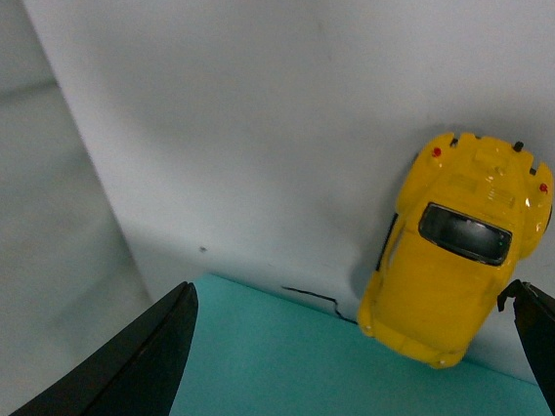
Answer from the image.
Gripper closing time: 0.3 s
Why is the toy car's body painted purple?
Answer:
The toy car's body is yellow, not purple.
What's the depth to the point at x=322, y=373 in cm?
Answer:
17.4 cm
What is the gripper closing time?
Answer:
0.3 s
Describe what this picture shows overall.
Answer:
A yellow toy car with a rounded body rests on a pale grey-white surface, next to a flat teal area along the bottom. Dark gripper fingers reach in from the lower left and the right edge, and the far left of the view is a blurry pale grey.
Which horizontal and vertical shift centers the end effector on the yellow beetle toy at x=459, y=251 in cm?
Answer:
3.3 cm to the right, 0.2 cm up
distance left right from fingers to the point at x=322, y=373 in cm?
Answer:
0.4 cm to the left
